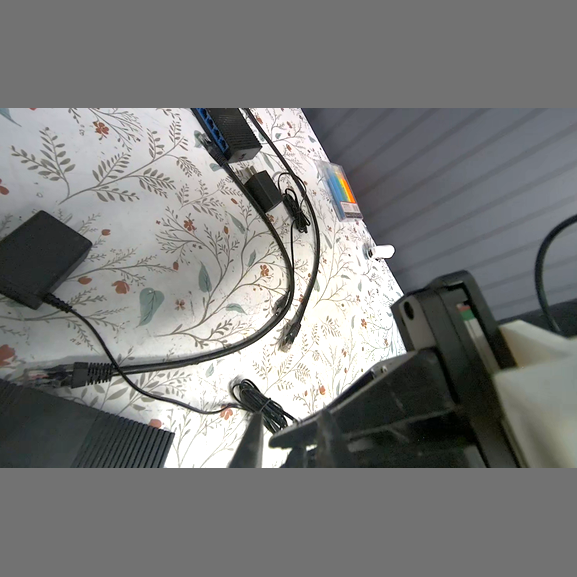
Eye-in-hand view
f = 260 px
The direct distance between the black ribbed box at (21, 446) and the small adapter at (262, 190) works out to 32.0 centimetres.
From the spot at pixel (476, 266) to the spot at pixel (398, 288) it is 18.2 centimetres.
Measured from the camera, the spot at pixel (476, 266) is 61.6 centimetres away.
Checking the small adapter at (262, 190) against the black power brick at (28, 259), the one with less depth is the black power brick.
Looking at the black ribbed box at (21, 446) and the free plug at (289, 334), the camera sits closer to the black ribbed box.
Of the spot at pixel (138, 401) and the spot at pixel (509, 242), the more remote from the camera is the spot at pixel (509, 242).
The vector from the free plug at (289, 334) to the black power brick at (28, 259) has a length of 24.0 centimetres.
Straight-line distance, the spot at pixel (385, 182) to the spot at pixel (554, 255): 37.8 centimetres.
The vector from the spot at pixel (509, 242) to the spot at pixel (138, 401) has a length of 72.3 centimetres.
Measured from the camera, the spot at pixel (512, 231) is 55.2 centimetres away.
